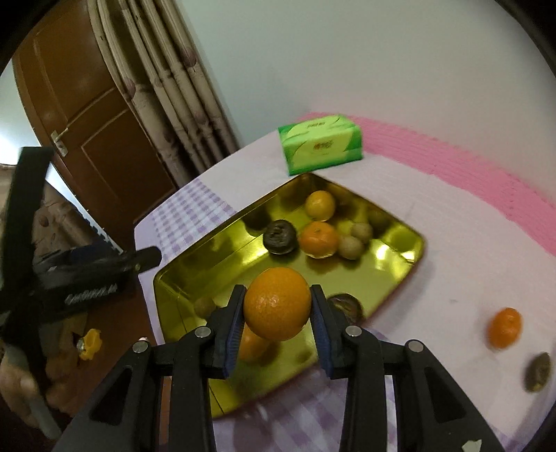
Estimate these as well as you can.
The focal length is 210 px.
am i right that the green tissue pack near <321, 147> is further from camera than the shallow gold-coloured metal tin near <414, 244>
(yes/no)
yes
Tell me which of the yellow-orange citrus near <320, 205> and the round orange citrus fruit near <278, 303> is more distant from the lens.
the yellow-orange citrus
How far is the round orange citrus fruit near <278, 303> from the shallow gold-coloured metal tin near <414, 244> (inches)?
5.7 in
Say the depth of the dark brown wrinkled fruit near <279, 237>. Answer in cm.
23.7 cm
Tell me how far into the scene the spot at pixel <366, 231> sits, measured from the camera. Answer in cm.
20.9 cm
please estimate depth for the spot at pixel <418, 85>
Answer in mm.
267 mm
